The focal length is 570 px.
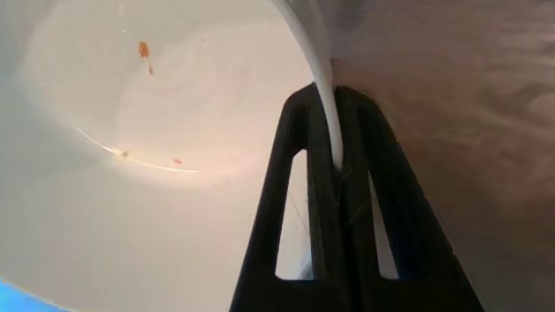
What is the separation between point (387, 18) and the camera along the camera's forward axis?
73.2 centimetres

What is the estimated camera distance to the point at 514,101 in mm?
642

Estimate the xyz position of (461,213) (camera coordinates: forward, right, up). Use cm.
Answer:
(67.9, 22.0, -6.9)

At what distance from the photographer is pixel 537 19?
624 millimetres

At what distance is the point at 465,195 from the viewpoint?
676 millimetres

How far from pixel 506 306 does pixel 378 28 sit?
37.3cm

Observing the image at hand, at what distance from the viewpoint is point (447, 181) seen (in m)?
0.69

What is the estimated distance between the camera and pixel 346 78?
769 millimetres

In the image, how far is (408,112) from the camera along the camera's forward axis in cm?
71.9

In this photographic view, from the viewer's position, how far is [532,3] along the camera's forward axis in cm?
62.7

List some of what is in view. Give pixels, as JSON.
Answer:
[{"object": "dish", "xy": [11, 58]}]

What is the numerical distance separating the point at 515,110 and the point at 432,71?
0.11m

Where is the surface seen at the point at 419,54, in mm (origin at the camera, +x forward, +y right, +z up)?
(707, 180, 128)
